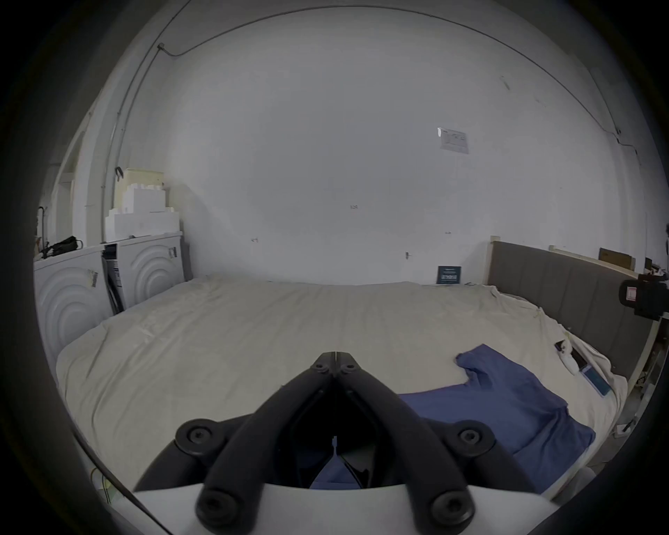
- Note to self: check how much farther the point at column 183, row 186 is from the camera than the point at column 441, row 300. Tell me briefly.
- Something like 0.329 m.
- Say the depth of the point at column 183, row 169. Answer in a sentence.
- The depth is 1.153 m.
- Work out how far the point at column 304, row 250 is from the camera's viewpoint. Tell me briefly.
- Depth: 1.208 m.
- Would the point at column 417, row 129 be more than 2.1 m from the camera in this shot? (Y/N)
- N.
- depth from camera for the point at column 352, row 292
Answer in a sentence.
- It's 1.021 m away.
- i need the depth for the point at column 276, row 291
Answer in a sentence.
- The depth is 0.987 m.
